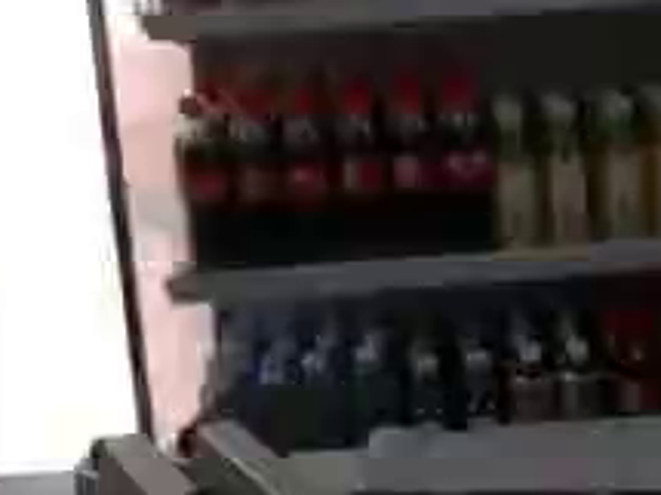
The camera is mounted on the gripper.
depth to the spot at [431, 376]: 1.42 m
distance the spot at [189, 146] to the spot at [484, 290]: 0.52 m
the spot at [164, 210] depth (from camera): 1.47 m
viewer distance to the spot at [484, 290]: 1.61 m
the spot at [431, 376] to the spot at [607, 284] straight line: 0.33 m
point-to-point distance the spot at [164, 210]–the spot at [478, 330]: 0.49 m
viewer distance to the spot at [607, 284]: 1.53 m
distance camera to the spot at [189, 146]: 1.41 m
